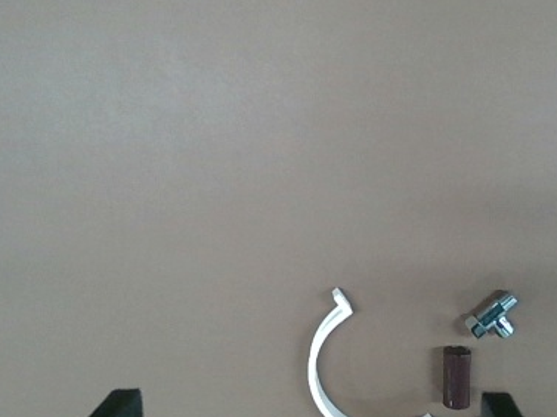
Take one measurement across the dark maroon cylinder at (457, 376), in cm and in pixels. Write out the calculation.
Physical size ≈ 6.6 cm
Edge pixels: (457, 346), (457, 408)
Size in the image = 408 − 346 = 62 px
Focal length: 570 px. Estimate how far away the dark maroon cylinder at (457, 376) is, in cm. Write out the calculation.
Depth = focal length × physical size ÷ size in the image = 570 × 6.6 ÷ 62 = 60.7 cm
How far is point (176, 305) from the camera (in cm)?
61.9
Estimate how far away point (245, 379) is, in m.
0.629
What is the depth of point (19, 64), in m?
0.590
